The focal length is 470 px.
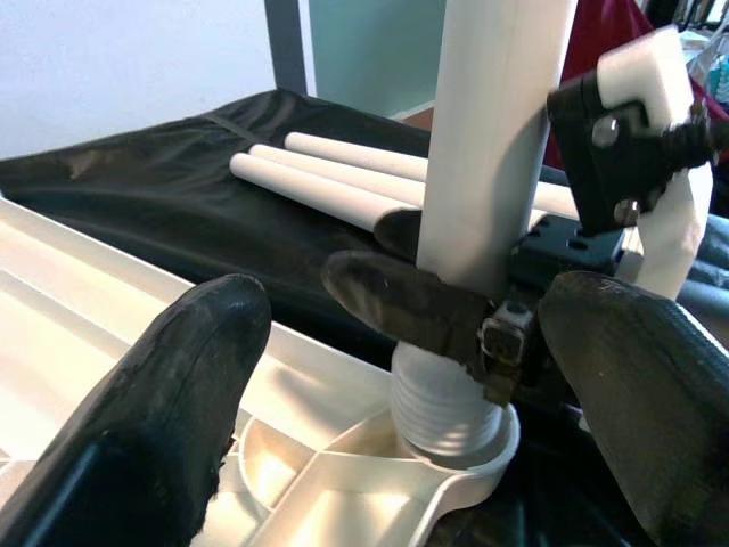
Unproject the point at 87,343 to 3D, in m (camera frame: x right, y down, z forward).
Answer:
(-0.161, 0.041, 0.258)

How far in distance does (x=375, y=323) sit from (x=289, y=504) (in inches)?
3.32

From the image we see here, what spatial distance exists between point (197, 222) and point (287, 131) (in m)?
0.23

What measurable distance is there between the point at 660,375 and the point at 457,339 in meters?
0.09

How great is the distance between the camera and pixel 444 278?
16.7 cm

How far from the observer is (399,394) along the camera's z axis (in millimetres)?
205

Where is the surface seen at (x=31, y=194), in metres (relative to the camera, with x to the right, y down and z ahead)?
(-0.301, -0.069, 0.403)

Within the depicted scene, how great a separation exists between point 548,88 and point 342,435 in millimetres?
163

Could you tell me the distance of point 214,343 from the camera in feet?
0.24

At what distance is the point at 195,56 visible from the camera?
0.62 meters

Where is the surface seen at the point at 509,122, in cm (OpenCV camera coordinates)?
(4.1, -4.4, 13.5)

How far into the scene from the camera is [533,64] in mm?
133

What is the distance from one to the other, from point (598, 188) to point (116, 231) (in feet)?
1.11

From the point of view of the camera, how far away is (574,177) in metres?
0.14

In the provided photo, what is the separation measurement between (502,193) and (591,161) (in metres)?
0.03

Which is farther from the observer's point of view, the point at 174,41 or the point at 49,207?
the point at 174,41

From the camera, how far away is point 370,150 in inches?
17.32

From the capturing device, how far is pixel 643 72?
0.391 ft

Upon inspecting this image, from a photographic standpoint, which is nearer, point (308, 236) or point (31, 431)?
point (31, 431)

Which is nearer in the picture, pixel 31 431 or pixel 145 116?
pixel 31 431

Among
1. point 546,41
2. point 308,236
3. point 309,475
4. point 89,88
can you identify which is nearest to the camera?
point 546,41

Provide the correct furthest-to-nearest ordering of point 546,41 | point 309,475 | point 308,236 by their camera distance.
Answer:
1. point 308,236
2. point 309,475
3. point 546,41

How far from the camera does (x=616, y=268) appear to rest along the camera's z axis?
0.15m
